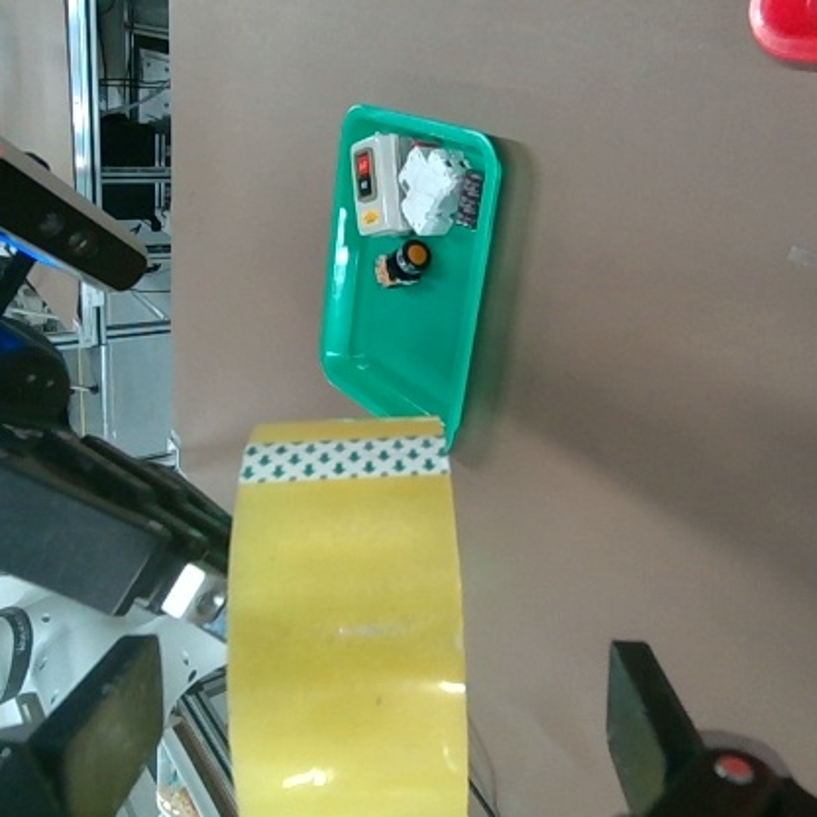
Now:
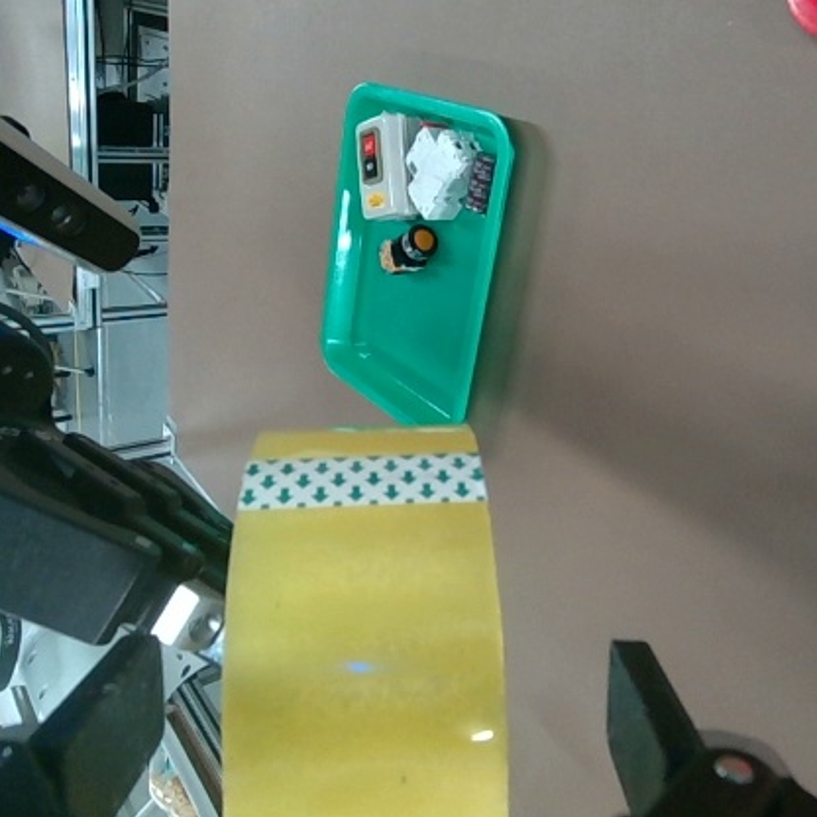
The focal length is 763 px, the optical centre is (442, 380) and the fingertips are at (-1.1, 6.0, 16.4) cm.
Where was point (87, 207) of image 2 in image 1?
[101, 232]
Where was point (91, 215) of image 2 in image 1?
[104, 239]
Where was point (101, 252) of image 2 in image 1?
[112, 273]
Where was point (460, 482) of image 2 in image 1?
[427, 458]
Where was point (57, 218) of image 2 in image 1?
[75, 243]
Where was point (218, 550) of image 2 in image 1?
[220, 537]
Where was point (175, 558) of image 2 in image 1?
[183, 541]
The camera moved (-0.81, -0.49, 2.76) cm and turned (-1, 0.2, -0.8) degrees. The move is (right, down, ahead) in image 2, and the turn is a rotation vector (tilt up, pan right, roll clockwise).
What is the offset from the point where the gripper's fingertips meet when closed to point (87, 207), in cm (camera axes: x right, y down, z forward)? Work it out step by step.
Same point in image 1: (101, 232)
Lens distortion: small
Without the rotation = (101, 232) rotated by (1, -0.2, 0.8) degrees = (99, 213)
Parallax in x = 99 − 87 = 12 px
Pixels from centre = 99 − 442 = -343 px
Depth = (focal length × move right − pixels from centre × move ahead) / parallax = (763 × (-0.81) − (-343) × 2.76) / 12 = (-618.03 − (-946.68)) / 12 = 328.65 / 12 = 27.4 cm
Right of the camera ≈ -12.9 cm
Down from the camera ≈ -6.3 cm
From the fingertips = (right, down, depth) − fingertips = (-12.9, -6.3, 27.4) − (-1.1, 6.0, 16.4) = (-11.8, -12.3, 11.0) cm
Between the fingers? no
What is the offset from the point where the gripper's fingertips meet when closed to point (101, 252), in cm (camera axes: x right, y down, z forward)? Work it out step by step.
Same point in image 1: (112, 273)
Lens distortion: small
Without the rotation = (112, 273) rotated by (1, -0.2, 0.8) degrees = (110, 255)
Parallax in x = 110 − 101 = 9 px, too small to triangulate
Depth ≈ 28.1 cm
Right of the camera ≈ -12.7 cm
Down from the camera ≈ -4.8 cm
From the fingertips = (right, down, depth) − fingertips = (-12.7, -4.8, 28.1) − (-1.1, 6.0, 16.4) = (-11.6, -10.8, 11.7) cm
Between the fingers? no
